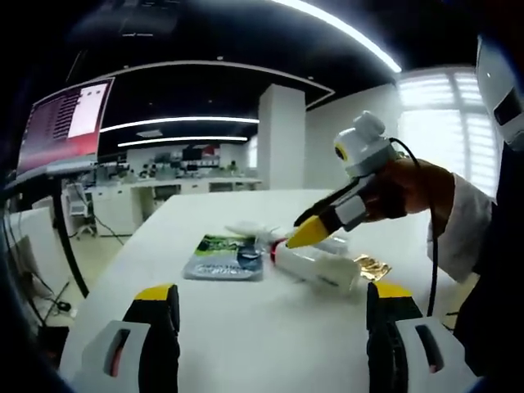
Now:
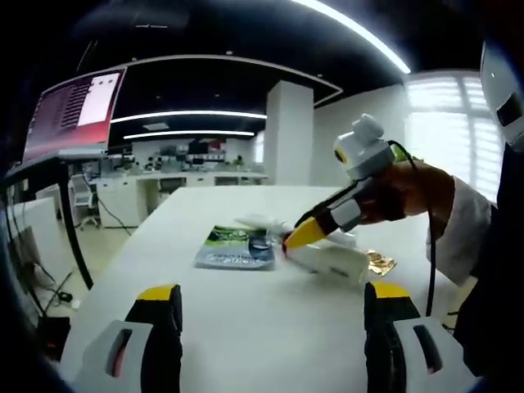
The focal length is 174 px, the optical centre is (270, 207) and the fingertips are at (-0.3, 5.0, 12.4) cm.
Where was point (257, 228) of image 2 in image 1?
[247, 235]
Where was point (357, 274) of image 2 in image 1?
[347, 283]
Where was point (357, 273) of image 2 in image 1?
[347, 282]
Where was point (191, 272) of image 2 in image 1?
[182, 282]
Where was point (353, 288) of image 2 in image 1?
[344, 297]
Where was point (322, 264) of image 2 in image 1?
[312, 273]
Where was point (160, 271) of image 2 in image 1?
[152, 279]
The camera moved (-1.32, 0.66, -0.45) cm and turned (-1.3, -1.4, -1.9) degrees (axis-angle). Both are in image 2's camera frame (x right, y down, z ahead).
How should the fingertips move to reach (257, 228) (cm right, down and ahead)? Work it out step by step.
In image 1: (247, 235)
Lens distortion: small
Without the rotation = (247, 235) rotated by (1.3, 1.4, 1.9) degrees = (251, 230)
Shift in x = 251 − 257 = -6 px, too small to triangulate
Estimated depth ≈ 38.0 cm
Right of the camera = (x − centre x) × depth / focal length = (257 − 270) × 38.0 / 174 = -2.8 cm
Down from the camera = (y − centre y) × depth / focal length = (228 − 207) × 38.0 / 174 = 4.6 cm
Offset = (right, down, depth) − fingertips = (-2.8, 4.6, 38.0) − (-0.3, 5.0, 12.4) = (-2.5, -0.4, 25.6) cm
Between the fingers? no
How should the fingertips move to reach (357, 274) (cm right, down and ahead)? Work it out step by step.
In image 1: (347, 283)
Lens distortion: too large to triangulate
Estimated depth ≈ 17.8 cm
Right of the camera ≈ 10.4 cm
Down from the camera ≈ 8.1 cm
Offset = (right, down, depth) − fingertips = (10.4, 8.1, 17.8) − (-0.3, 5.0, 12.4) = (10.7, 3.1, 5.4) cm
Between the fingers? no
